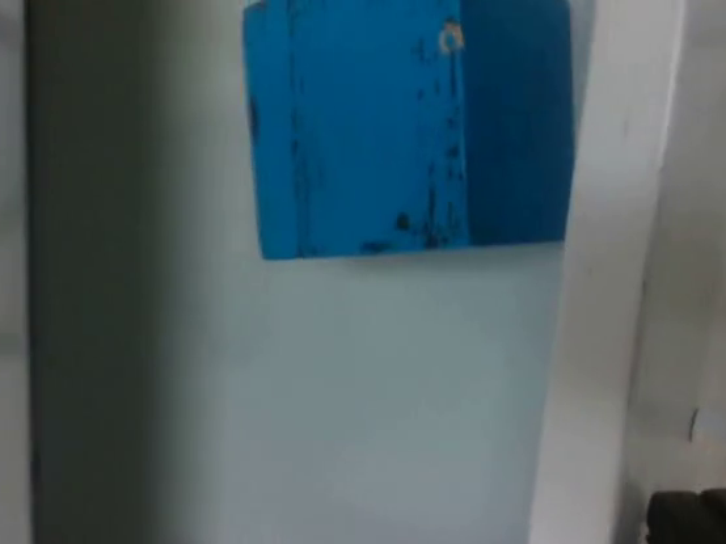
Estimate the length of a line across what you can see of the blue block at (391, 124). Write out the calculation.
Physical size: about 7.1 cm
Endpoints: (251, 130), (573, 117)
Size in pixels = sqrt((573 - 251)^2 + (130 - 117)^2) = 322 px
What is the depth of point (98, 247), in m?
0.285
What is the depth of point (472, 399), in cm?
20.5
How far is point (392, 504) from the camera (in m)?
0.222
